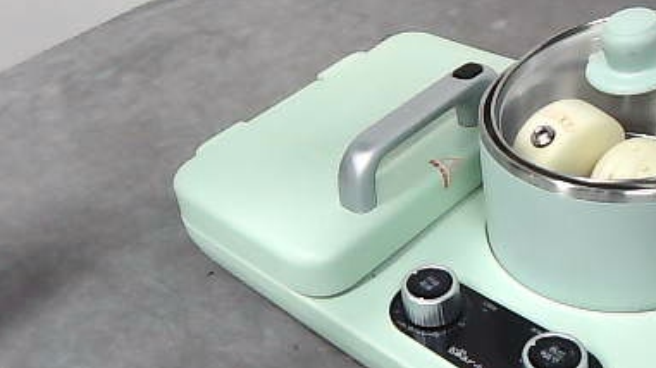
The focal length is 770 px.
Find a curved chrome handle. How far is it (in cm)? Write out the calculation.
Location: (398, 138)
Edge pixels: (339, 192), (492, 69)
Span in the image = √((492 - 339)² + (192 - 69)²) = 196 px
Actual span ≈ 13.0 cm
Depth = focal length · actual span / span in the image = 770 · 13.0 / 196 = 51.1 cm
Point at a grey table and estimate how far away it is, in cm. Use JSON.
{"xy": [111, 167], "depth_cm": 71.3}
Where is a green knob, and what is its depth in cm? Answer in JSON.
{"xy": [632, 45], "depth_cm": 38.4}
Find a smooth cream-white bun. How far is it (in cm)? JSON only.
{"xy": [567, 134], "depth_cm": 44.3}
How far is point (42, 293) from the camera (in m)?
0.598
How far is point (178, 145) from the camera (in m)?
0.725
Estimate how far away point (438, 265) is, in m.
0.450
